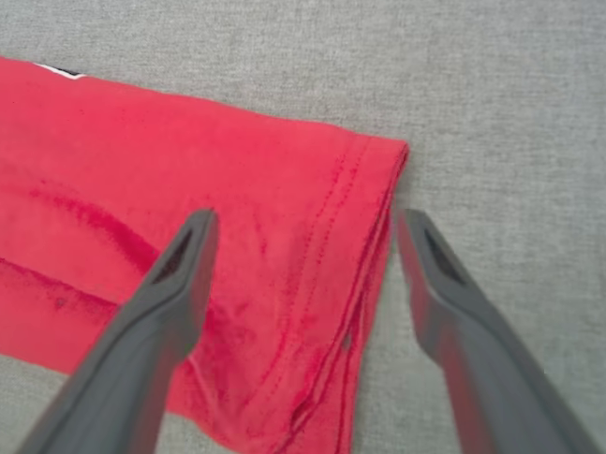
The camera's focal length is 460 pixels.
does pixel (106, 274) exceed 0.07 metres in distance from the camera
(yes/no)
Yes.
